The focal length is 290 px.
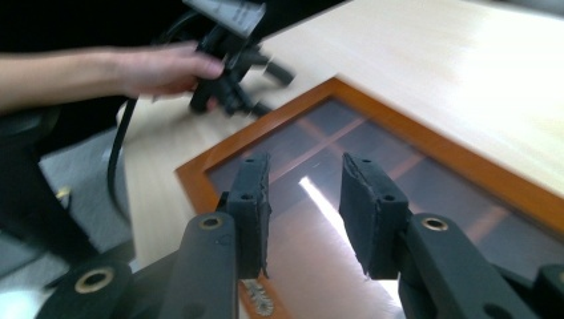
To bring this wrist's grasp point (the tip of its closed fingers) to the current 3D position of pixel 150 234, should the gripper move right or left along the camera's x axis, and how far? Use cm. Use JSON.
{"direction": "left", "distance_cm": 14.8}

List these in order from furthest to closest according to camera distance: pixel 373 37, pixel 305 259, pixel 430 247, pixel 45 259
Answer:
pixel 45 259 > pixel 373 37 > pixel 305 259 > pixel 430 247

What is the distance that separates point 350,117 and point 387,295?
179 mm

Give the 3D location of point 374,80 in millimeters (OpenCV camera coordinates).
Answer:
(128, -108, 396)

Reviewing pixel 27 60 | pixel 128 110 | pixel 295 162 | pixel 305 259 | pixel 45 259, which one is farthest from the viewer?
pixel 45 259

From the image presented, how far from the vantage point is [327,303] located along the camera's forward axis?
19.8cm

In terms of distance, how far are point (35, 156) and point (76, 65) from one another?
0.137 metres

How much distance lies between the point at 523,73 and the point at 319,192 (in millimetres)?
296

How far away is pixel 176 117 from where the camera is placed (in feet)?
1.453

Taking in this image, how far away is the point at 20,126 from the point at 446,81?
0.506 m

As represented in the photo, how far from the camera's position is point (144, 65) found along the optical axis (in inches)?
13.16

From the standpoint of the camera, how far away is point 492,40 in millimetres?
396

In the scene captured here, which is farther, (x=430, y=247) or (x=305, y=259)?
(x=305, y=259)

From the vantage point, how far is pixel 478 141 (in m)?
0.291

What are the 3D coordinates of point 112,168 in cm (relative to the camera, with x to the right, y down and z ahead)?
(-25.2, 1.3, 42.9)

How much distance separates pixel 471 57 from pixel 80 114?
1.411 meters

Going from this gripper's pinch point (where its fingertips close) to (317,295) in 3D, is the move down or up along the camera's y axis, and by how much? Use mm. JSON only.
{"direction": "down", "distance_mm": 90}

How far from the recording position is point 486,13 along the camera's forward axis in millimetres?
444

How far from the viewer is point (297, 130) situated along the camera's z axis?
0.311m

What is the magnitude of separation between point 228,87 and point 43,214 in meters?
0.340

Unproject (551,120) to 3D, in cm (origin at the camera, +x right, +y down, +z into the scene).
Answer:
(27.0, -3.9, 28.7)

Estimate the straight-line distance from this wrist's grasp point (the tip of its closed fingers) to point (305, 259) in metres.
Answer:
0.130

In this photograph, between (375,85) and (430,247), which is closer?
(430,247)

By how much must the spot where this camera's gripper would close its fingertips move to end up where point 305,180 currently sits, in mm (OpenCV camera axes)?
(13, 13, 158)

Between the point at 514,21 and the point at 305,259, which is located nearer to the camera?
the point at 305,259

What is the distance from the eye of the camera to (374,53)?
43.7 cm

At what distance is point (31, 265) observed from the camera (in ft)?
3.925
